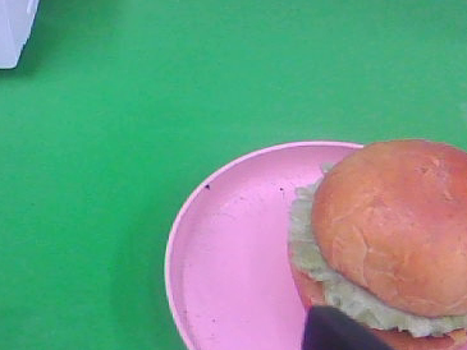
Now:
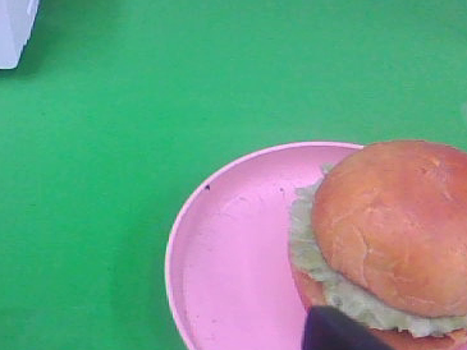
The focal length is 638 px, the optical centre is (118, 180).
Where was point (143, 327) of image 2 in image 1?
[143, 327]
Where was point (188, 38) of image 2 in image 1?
[188, 38]
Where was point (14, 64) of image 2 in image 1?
[14, 64]
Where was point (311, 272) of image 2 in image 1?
[311, 272]
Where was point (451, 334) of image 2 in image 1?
[451, 333]
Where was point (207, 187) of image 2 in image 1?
[207, 186]
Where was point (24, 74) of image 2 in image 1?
[24, 74]
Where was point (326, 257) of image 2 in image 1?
[326, 257]
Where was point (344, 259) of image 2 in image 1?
[344, 259]
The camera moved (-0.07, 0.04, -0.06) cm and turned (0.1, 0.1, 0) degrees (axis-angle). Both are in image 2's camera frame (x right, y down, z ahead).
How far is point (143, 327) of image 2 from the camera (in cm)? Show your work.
Match in image 1: (143, 327)
Lens distortion: small
Without the rotation = (143, 327) rotated by (-0.1, -0.1, 0) degrees = (142, 328)
Shift in x = 142 - 143 = -1 px, too small to triangulate
Depth ≈ 38.4 cm
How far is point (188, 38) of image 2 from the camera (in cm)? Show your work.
Match in image 1: (188, 38)
Lens distortion: small
Without the rotation = (188, 38) rotated by (-0.1, -0.1, 0) degrees = (187, 39)
Shift in x = 187 - 188 = -1 px, too small to triangulate
Depth ≈ 55.6 cm
